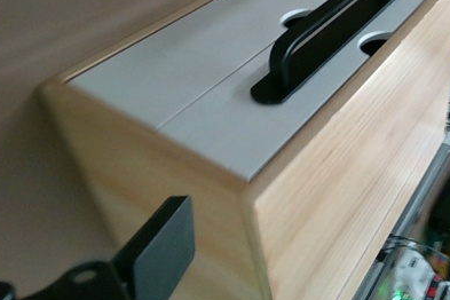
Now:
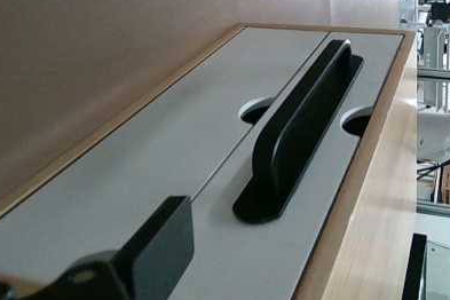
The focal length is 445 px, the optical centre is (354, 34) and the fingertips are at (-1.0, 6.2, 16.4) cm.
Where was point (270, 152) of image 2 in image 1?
[283, 53]
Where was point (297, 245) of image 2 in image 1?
[287, 125]
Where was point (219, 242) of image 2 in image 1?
[234, 110]
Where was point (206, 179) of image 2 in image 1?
[240, 64]
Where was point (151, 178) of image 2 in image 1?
[202, 56]
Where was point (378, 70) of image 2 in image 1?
[412, 1]
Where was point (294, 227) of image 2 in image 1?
[290, 113]
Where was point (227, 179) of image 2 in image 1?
[255, 68]
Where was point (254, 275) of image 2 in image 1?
[250, 137]
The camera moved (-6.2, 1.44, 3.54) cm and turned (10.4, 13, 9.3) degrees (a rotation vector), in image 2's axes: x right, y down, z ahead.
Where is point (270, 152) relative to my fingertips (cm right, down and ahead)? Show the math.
Match in image 1: (283, 53)
Lens distortion: small
With the camera's turn undone = (283, 53) rotated by (-10.4, -13, -9.3) degrees = (182, 161)
Shift in x = 182 - 270 = -88 px
Pixels from centre = 182 - 354 = -172 px
Depth = (focal length * move right - pixels from centre * move ahead) / shift = (445 * (-6.2) - (-172) * 3.54) / (-88) = (-2759 - (-608.88)) / (-88) = -2150.12 / (-88) = 24.4 cm
Right of the camera = (x - centre x) * depth / focal length = (270 - 354) * 24.4 / 445 = -4.6 cm
Down from the camera = (y - centre y) * depth / focal length = (152 - 34) * 24.4 / 445 = 6.5 cm
Offset = (right, down, depth) - fingertips = (-4.6, 6.5, 24.4) - (-1.0, 6.2, 16.4) = (-3.6, 0.3, 8.0) cm
If I closed now, would that point be between the fingertips? no
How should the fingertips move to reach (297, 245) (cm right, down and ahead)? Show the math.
Match in image 1: (287, 125)
Lens distortion: small
With the camera's turn undone = (287, 125) rotated by (-10.4, -13, -9.3) degrees = (196, 242)
Shift in x = 196 - 297 = -101 px
Pixels from centre = 196 - 354 = -158 px
Depth = (focal length * move right - pixels from centre * move ahead) / shift = (445 * (-6.2) - (-158) * 3.54) / (-101) = (-2759 - (-559.32)) / (-101) = -2199.68 / (-101) = 21.8 cm
Right of the camera = (x - centre x) * depth / focal length = (297 - 354) * 21.8 / 445 = -2.8 cm
Down from the camera = (y - centre y) * depth / focal length = (245 - 34) * 21.8 / 445 = 10.3 cm
Offset = (right, down, depth) - fingertips = (-2.8, 10.3, 21.8) - (-1.0, 6.2, 16.4) = (-1.8, 4.1, 5.4) cm
If I closed now, would that point be between the fingertips? no
